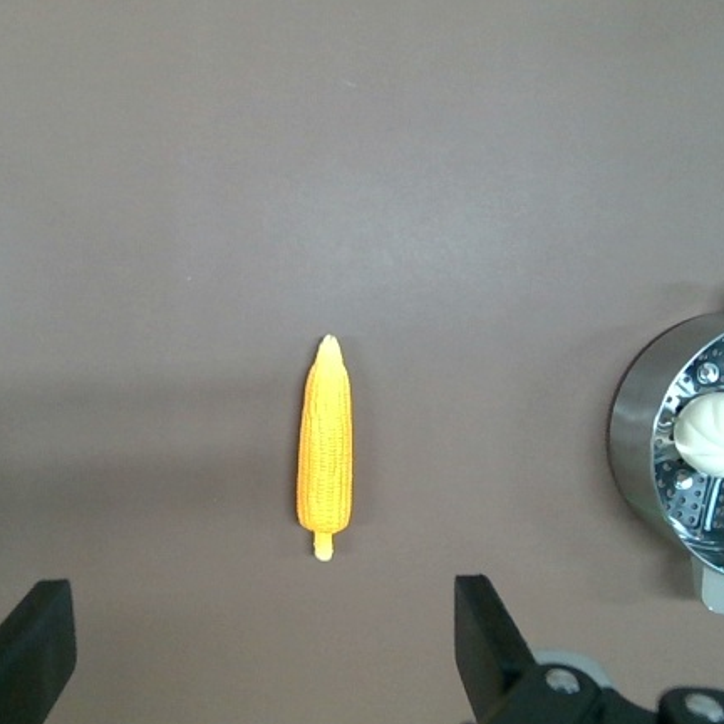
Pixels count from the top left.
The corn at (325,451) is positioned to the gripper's right.
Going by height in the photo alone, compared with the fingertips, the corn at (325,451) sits higher.
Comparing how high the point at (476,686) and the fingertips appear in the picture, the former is lower.
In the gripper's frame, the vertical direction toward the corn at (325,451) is down.
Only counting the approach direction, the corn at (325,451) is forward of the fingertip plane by 41.6 centimetres.
